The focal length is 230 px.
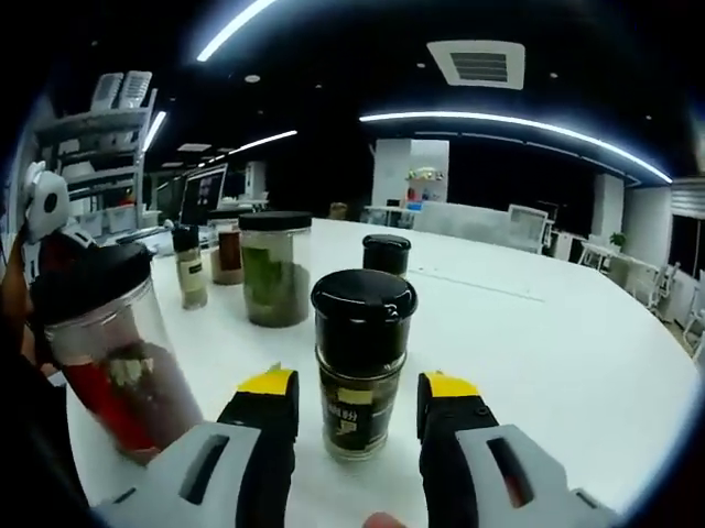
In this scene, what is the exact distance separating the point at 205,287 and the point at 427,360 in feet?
0.941

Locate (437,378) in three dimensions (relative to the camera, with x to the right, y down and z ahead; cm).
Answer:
(3.7, 5.2, 9.3)

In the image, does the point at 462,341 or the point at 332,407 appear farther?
the point at 462,341

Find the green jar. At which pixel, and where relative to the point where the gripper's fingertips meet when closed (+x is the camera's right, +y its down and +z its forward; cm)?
(277, 270), offset (-9.2, -5.1, 9.9)

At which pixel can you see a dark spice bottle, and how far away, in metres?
[361, 362], 0.076 metres

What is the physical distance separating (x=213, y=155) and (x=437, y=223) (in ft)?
18.965

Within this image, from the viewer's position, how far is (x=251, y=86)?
2.361 m

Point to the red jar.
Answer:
(109,351)

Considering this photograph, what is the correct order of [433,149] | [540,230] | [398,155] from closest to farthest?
[540,230] → [433,149] → [398,155]

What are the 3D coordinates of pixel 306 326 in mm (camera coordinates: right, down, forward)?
(-56, 68, 250)

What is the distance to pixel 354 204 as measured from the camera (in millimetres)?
5434

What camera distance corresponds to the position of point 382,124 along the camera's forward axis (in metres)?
4.444

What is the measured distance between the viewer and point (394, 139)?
4.856 m

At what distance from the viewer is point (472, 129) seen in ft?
12.188

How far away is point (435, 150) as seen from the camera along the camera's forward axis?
140.02 inches

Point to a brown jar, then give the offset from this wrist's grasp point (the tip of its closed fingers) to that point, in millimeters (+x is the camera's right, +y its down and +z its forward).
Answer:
[228,251], offset (-210, -77, 195)

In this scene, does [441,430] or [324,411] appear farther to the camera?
[324,411]

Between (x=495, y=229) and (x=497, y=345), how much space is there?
88.6cm

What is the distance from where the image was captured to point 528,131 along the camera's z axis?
9.625 feet

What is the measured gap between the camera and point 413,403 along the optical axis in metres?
0.150

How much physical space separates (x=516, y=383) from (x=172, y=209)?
6.013 meters
